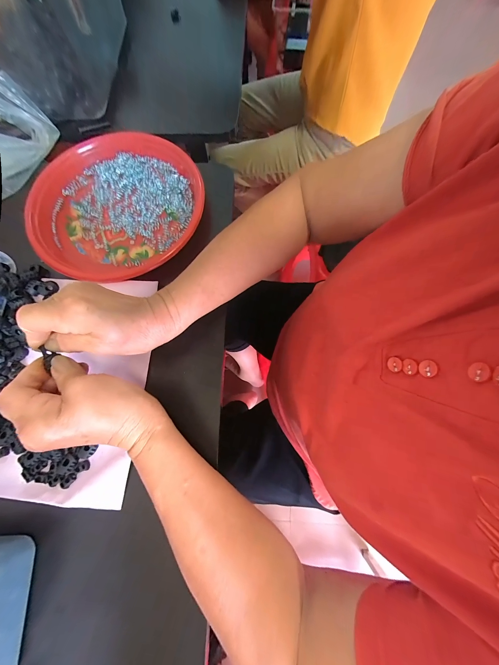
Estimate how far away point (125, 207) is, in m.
0.305
